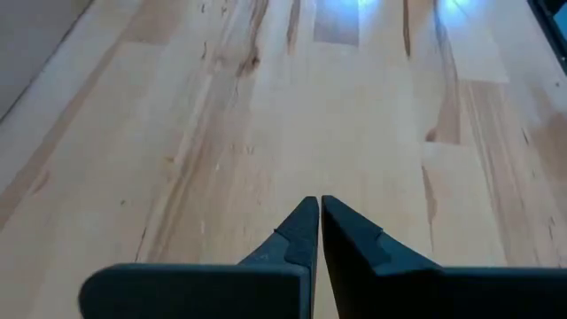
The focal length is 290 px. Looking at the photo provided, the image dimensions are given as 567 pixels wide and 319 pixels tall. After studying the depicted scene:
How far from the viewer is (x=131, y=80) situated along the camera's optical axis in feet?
0.763

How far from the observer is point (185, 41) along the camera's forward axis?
261 millimetres

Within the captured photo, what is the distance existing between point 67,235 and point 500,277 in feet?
0.676

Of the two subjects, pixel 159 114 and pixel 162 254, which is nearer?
pixel 162 254

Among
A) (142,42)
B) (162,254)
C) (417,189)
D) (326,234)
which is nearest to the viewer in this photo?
(326,234)

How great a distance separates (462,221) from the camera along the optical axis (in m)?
0.188

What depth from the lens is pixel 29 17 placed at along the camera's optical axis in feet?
0.721

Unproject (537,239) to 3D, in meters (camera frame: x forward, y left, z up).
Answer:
(0.185, -0.164, -0.050)

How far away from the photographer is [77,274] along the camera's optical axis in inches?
6.19

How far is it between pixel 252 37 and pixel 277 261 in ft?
0.825

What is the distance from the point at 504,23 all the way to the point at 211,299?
0.404 m

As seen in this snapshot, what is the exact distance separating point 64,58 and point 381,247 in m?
0.293

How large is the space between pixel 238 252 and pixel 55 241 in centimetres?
10.7

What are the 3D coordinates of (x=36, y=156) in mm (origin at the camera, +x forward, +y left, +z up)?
(192, 169, 4)

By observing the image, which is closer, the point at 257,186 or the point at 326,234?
the point at 326,234

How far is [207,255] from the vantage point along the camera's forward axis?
16.7cm

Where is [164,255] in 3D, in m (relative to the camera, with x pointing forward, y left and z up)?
(0.165, 0.070, -0.054)

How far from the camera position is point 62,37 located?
252mm

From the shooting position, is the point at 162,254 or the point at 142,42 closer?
the point at 162,254

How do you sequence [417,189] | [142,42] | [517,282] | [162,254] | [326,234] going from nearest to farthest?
[517,282] < [326,234] < [162,254] < [417,189] < [142,42]

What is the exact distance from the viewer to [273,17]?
28.7 cm

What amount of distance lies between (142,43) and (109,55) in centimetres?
2.9

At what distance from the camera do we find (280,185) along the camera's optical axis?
7.61 inches
